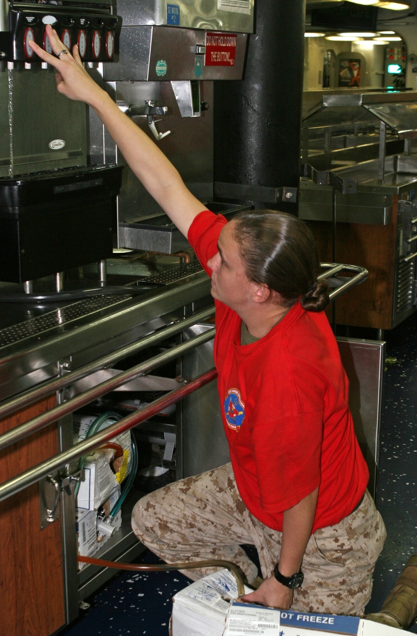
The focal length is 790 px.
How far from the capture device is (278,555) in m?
1.78

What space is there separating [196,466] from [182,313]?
0.49 meters

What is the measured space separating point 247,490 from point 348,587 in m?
0.30

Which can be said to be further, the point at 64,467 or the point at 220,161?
the point at 220,161

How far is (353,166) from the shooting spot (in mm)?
4803

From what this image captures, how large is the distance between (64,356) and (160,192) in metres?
0.52

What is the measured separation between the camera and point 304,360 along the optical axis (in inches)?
61.0

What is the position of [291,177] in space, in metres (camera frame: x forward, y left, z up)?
(3.09, -0.32, 0.55)

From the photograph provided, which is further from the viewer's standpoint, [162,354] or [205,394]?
[205,394]

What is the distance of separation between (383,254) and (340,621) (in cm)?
306

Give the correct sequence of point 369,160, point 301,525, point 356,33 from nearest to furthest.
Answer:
point 301,525
point 369,160
point 356,33

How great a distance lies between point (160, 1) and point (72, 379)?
123 cm

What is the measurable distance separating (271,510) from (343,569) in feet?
0.94

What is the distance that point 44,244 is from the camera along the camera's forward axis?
186 cm

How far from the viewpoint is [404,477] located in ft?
9.81

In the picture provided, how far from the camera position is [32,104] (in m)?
2.06

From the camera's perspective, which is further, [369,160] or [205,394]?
[369,160]

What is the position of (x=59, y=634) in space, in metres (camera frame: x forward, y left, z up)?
(2.12, 0.40, -0.86)

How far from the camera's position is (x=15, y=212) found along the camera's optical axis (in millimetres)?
1764

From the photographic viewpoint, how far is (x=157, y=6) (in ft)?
7.50

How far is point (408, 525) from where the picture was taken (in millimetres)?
2651

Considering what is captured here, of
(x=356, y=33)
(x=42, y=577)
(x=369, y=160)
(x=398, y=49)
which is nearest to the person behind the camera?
(x=42, y=577)

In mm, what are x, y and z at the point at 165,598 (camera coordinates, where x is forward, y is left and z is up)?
(2269, 124, -812)
